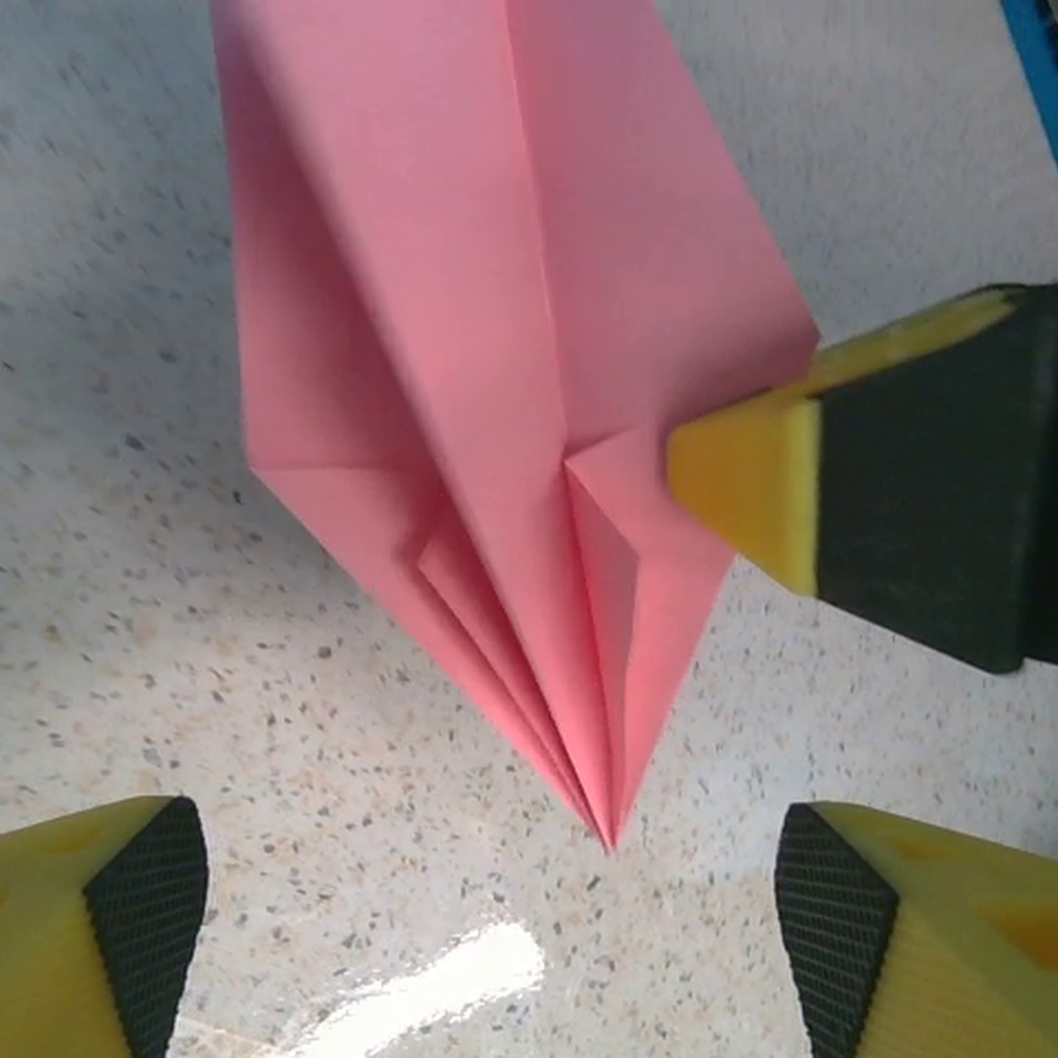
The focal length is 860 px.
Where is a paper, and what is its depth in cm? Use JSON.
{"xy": [510, 265], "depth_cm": 16.0}
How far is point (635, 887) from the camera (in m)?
0.27
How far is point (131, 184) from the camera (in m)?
0.23
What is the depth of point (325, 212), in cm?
14.1
